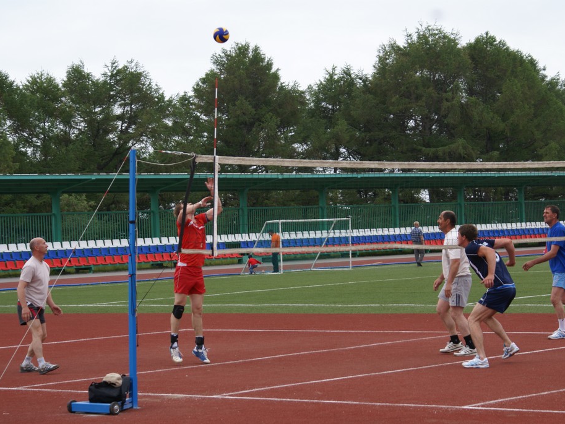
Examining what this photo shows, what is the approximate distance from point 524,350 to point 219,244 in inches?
1284

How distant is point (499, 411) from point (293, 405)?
2061mm

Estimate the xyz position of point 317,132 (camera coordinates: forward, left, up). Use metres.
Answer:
(70.09, -3.14, 7.05)

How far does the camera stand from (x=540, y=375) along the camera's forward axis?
937 centimetres

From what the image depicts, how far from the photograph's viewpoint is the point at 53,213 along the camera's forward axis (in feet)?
130

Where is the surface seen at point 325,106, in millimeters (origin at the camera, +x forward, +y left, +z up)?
(76196, -4133, 10241)

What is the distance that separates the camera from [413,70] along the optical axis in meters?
70.0

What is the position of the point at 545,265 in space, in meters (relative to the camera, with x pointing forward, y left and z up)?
(33.08, -11.10, -2.27)

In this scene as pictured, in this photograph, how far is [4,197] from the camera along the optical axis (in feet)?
176

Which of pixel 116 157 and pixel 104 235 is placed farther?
pixel 116 157

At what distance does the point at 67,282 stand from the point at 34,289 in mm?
23522

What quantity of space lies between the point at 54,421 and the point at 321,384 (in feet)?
10.0

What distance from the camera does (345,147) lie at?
241 feet

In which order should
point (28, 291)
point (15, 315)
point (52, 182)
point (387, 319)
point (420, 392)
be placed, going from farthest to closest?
point (52, 182) → point (15, 315) → point (387, 319) → point (28, 291) → point (420, 392)

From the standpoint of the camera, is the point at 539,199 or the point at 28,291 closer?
the point at 28,291

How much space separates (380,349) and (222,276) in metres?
22.4

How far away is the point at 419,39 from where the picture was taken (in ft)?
240

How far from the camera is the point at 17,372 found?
442 inches

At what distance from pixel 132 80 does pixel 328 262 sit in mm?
31204

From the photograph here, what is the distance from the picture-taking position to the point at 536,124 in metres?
71.2

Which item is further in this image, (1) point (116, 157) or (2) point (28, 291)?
(1) point (116, 157)

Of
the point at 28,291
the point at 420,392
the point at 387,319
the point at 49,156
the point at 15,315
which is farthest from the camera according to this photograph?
the point at 49,156

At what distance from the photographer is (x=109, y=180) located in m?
37.9
